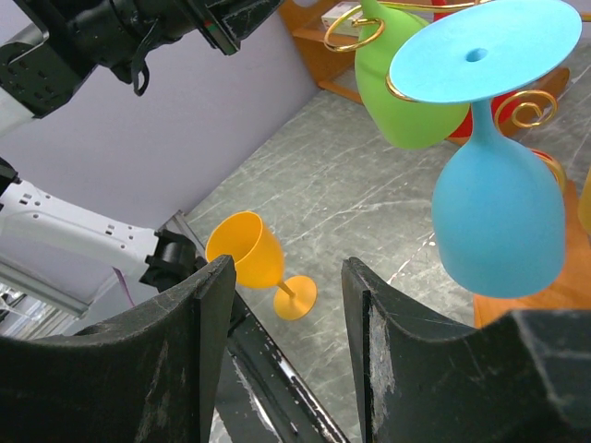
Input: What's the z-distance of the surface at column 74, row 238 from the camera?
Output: Estimated at 47 centimetres.
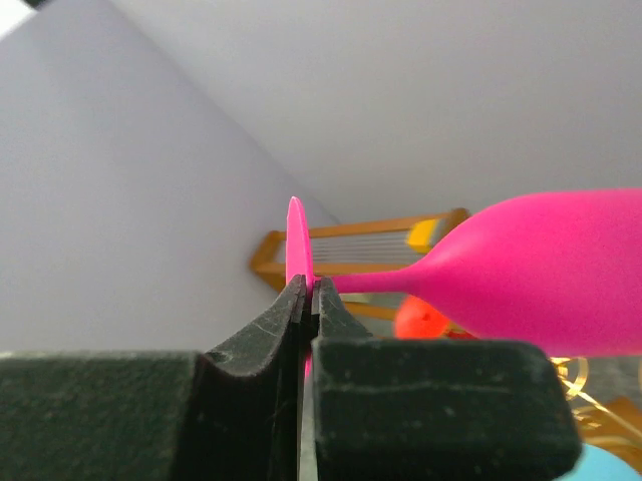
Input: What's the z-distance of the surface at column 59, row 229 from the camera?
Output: Estimated at 66 centimetres.
